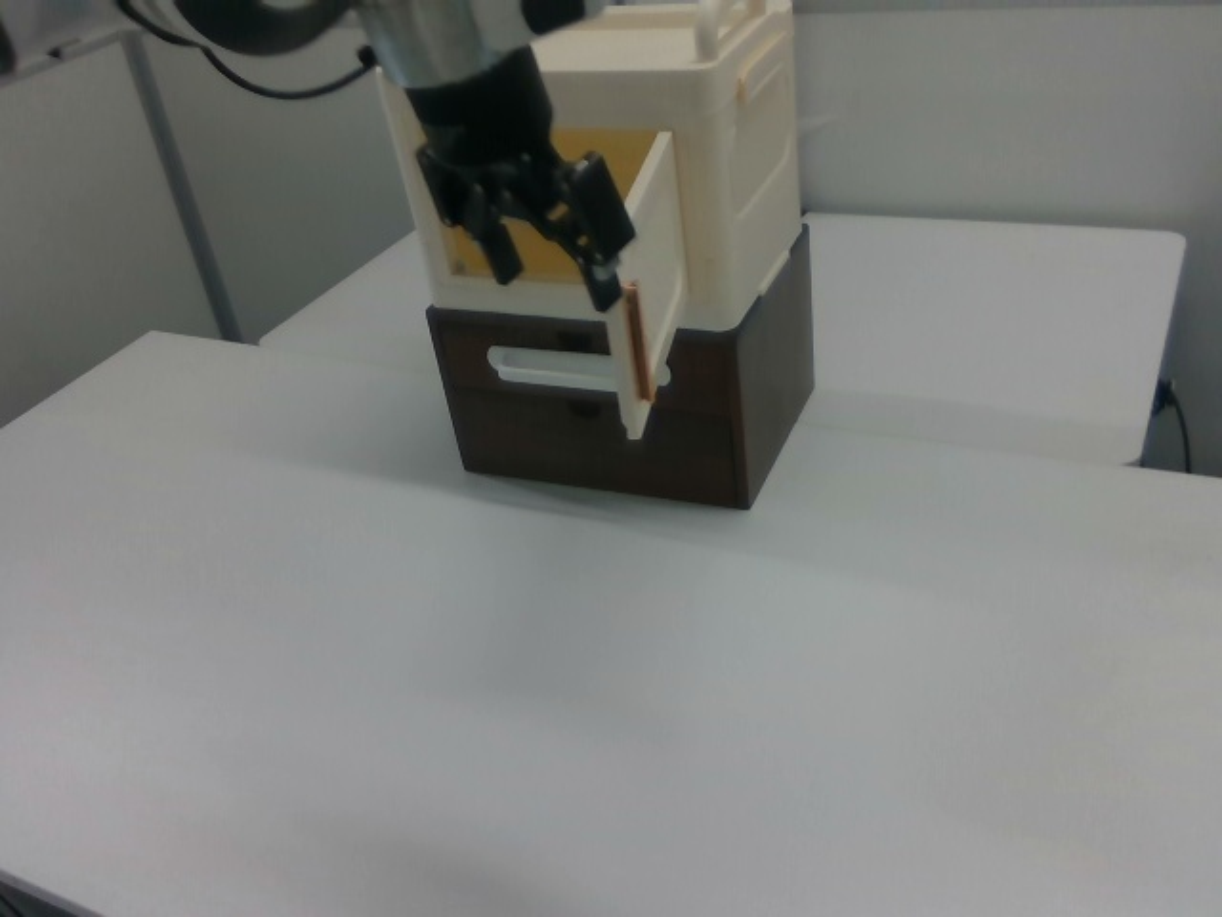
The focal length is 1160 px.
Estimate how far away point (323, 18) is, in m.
0.536
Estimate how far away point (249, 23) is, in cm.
51.8
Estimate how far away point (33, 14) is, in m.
0.564
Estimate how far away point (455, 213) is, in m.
0.749
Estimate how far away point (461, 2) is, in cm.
58.3
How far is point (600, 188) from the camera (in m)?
0.654
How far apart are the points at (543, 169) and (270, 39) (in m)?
0.179
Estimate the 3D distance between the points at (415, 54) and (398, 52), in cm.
1.0
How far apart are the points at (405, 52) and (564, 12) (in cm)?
8.5
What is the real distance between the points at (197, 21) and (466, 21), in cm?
13.6
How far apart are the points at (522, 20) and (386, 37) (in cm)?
7.0
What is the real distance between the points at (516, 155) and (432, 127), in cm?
4.8
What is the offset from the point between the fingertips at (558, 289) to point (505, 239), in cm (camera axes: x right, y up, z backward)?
-3.6, 3.4, -1.1
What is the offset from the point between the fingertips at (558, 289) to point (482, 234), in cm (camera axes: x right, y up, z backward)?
-4.9, 3.5, 0.5
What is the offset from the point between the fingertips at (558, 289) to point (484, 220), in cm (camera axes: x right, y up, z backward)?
-4.6, 4.0, 2.3
